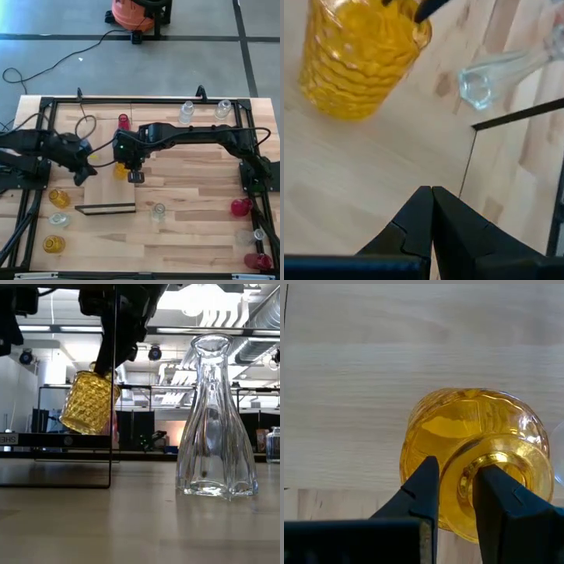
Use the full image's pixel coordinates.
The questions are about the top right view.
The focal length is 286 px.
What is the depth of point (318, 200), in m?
0.208
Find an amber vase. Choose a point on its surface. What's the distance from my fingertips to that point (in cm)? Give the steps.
Where the fingertips would meet: at (434, 199), depth ≈ 11.0 cm
Amber vase: at (359, 60), depth ≈ 15.3 cm
Ahead = object depth − fingertip depth = 15.3 − 11.0 = 4.3 cm
Right of the fingertips ≈ -3.6 cm
Down from the fingertips ≈ -6.7 cm
Distance = √(ahead² + right² + down²) = √(4.3² + (-3.6)² + (-6.7)²) = 8.7 cm
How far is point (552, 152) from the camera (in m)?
0.450
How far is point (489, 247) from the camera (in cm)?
6.1
